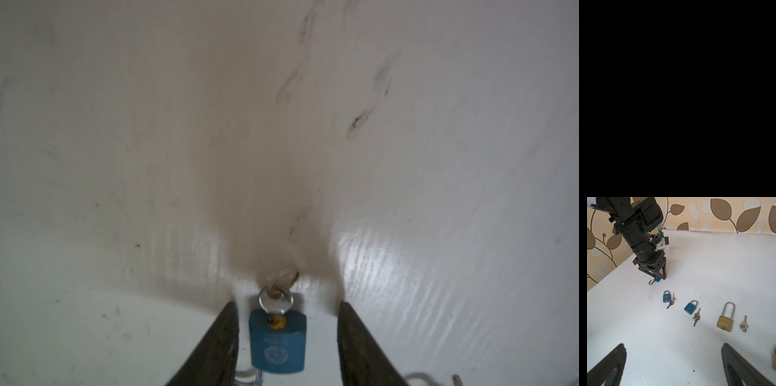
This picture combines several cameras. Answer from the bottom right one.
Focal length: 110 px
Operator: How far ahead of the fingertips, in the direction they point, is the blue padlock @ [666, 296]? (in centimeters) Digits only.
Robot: 23.8
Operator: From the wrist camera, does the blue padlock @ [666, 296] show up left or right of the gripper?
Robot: left
